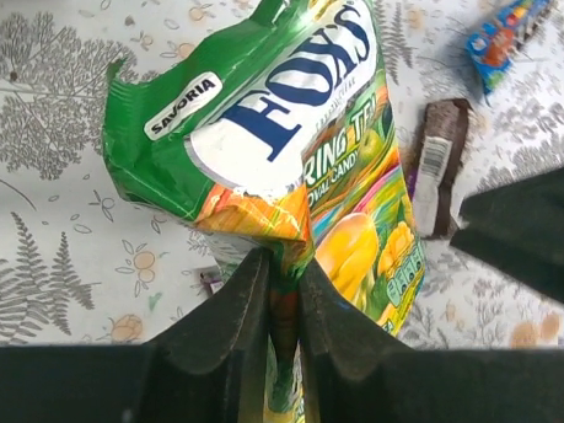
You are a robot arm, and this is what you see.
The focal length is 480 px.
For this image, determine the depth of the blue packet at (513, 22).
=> The blue packet at (513, 22) appears at a camera distance of 14.6 inches.
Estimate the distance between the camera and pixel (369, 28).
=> The distance from the camera to pixel (369, 28) is 5.8 inches.
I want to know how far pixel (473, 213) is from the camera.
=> Seen from the camera, pixel (473, 213) lies at a depth of 8.6 inches.
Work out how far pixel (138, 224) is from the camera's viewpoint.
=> The depth of pixel (138, 224) is 11.7 inches.
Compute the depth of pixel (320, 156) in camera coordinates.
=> The camera's distance to pixel (320, 156) comes out to 5.2 inches.
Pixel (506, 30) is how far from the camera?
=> The camera sees pixel (506, 30) at a depth of 14.6 inches.
